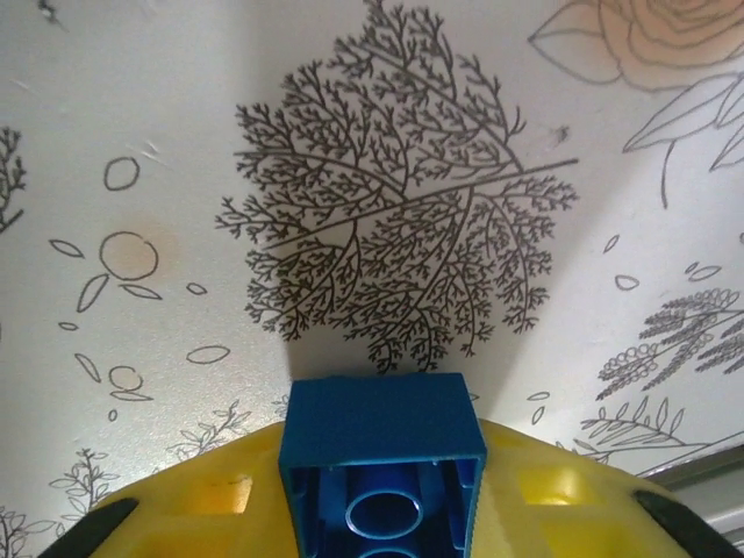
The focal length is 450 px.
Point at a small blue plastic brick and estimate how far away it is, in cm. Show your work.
Pixel: (384, 453)
Edge pixels: (279, 465), (484, 465)
Span in the image = 484 - 279 = 205 px
Real span ≈ 3.2 cm
Depth = focal length × real span / span in the image = 450 × 3.2 / 205 = 7.0 cm
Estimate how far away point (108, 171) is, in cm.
6.8
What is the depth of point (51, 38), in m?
0.06
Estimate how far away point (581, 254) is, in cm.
8.3
